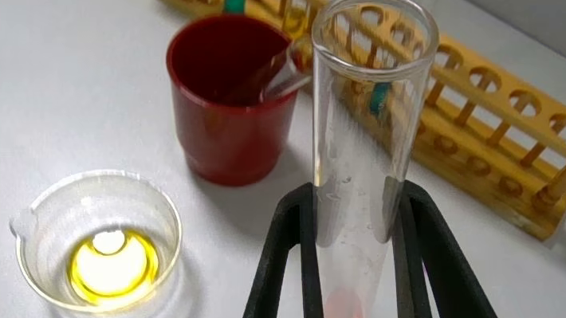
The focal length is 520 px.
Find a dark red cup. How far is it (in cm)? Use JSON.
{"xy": [227, 45], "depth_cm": 34.0}
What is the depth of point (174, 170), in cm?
36.8
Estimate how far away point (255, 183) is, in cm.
37.5
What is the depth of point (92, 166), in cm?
35.8
